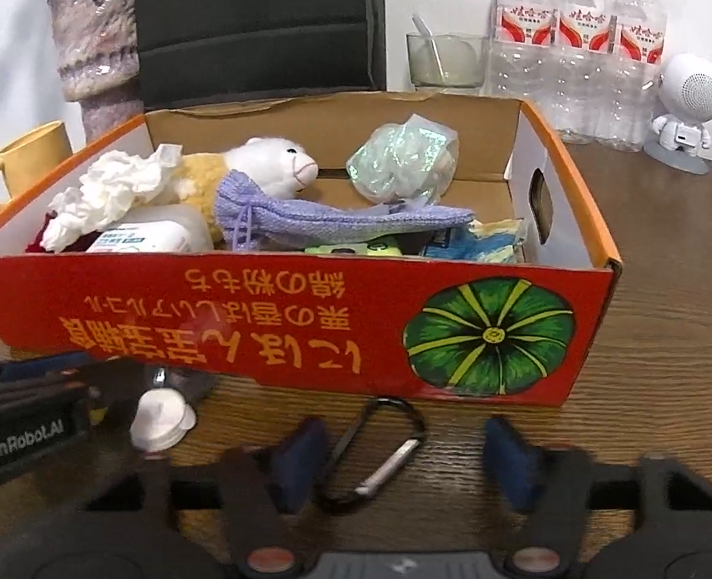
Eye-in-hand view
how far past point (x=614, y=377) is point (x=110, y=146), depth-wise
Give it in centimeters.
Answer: 14.2 centimeters
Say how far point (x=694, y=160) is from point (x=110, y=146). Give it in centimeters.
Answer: 59.0 centimeters
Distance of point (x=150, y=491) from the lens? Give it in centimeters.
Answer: 7.3 centimeters
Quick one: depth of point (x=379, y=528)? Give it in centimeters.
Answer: 13.8 centimeters
